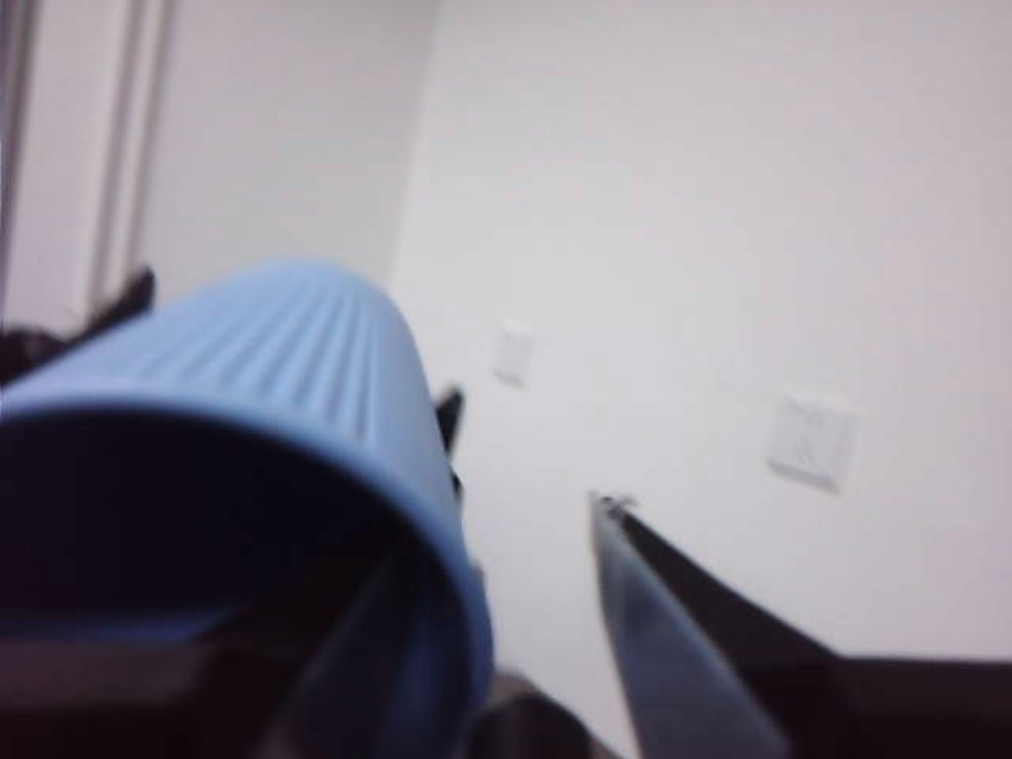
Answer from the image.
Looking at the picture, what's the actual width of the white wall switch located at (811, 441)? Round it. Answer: About 9 cm.
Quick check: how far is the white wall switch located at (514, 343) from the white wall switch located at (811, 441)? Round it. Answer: About 54 cm.
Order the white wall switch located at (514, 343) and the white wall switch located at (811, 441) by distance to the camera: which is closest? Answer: The white wall switch located at (811, 441).
